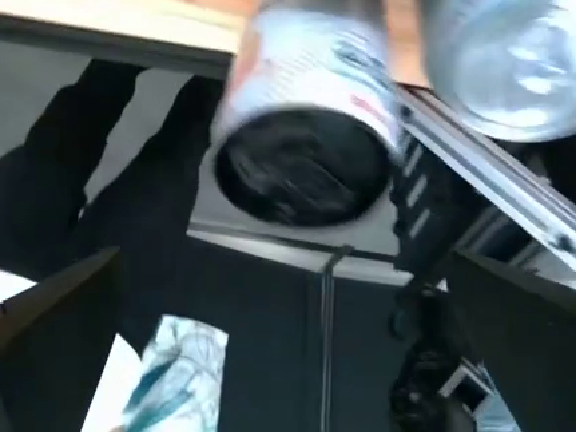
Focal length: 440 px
Question: Left or right of the claw is the can seen at <547, 23>?
Answer: Easy: right.

Question: To line the tool tip up with the can seen at <547, 23>, do you move up or down in the image?
Answer: Up, in the camera frame.

Question: In gripper-forward terms, how far away is the can seen at <547, 23> from the tips? Roughly is fine.
Answer: Around 3 cm to go.

